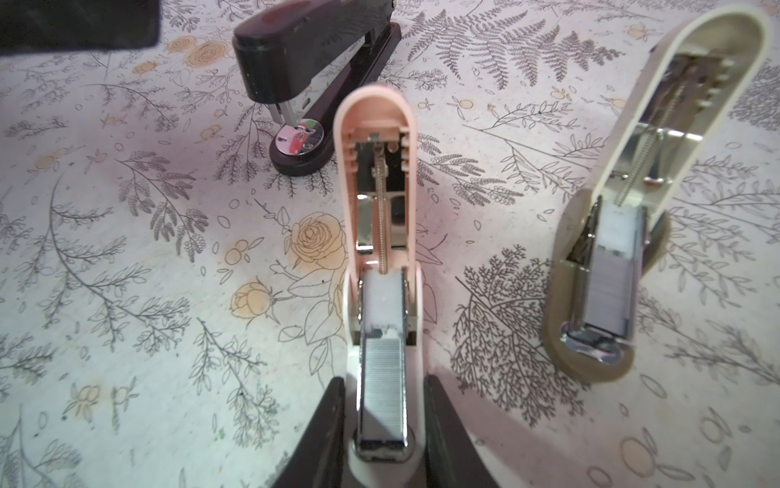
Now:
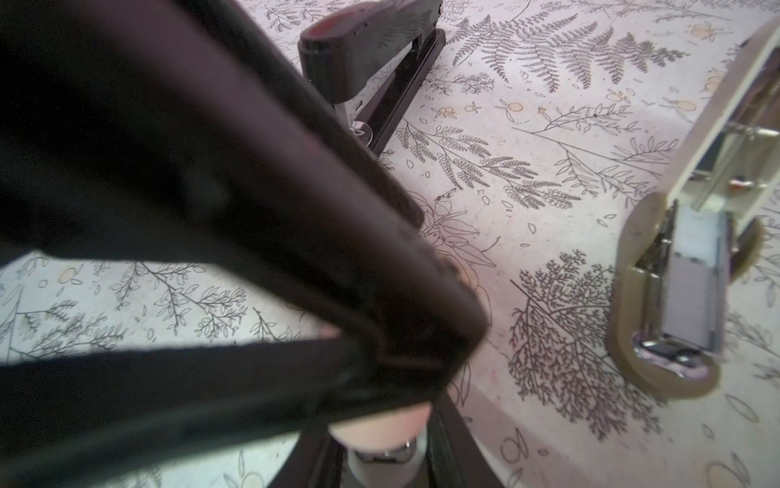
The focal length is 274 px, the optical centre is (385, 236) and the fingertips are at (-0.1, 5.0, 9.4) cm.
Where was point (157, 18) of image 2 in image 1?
out of view
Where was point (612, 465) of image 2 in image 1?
[540, 448]
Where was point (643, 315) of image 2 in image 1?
[571, 306]
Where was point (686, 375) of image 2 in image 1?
[605, 360]
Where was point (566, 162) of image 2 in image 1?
[511, 159]
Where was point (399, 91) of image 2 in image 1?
[353, 87]
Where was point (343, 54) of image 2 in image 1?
[280, 51]
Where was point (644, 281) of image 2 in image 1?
[573, 273]
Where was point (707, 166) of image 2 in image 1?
[625, 164]
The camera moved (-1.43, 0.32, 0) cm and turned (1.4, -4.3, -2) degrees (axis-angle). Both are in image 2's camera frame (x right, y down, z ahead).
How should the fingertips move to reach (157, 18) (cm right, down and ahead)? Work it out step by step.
In image 1: out of view, so can't triangulate
Depth by eye ≈ 2.3 cm
Right of the camera = (x - centre x) * depth / focal length = (157 - 385) * 2.3 / 274 = -1.9 cm
Down from the camera = (y - centre y) * depth / focal length = (18 - 236) * 2.3 / 274 = -1.8 cm
From the fingertips = (right, down, depth) - fingertips = (-1.9, -1.8, 2.3) - (-0.1, 5.0, 9.4) = (-1.8, -6.8, -7.1) cm
Between the fingers? no
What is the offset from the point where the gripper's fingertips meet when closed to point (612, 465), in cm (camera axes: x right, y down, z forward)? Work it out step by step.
In image 1: (540, 448)
Lens distortion: small
Without the rotation = (540, 448) rotated by (-1.4, 4.3, 2) degrees = (564, 475)
Shift in x = 564 - 612 = -48 px
Pixels from centre = 564 - 385 = 179 px
Depth = (focal length * move right - pixels from centre * move ahead) / shift = (274 * (-1.43) - 179 * 0) / (-48) = (-391.82 - 0) / (-48) = -391.82 / (-48) = 8.2 cm
Right of the camera ≈ 6.8 cm
Down from the camera ≈ 6.4 cm
From the fingertips = (right, down, depth) - fingertips = (6.8, 6.4, 8.2) - (-0.1, 5.0, 9.4) = (6.9, 1.4, -1.2) cm
Between the fingers? no
